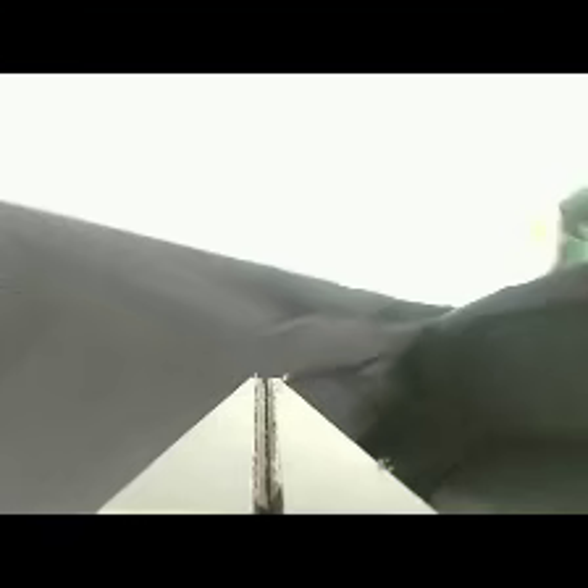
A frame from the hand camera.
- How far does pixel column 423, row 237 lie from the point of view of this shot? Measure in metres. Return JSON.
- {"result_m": 0.452}
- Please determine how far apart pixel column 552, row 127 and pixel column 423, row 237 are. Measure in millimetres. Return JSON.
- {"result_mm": 187}
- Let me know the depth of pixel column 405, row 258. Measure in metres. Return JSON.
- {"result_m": 0.442}
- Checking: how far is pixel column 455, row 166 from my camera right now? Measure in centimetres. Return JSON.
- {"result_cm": 46.1}
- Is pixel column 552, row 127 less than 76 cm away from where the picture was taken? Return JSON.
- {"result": true}
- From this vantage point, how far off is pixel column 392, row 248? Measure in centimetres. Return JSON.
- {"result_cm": 43.1}
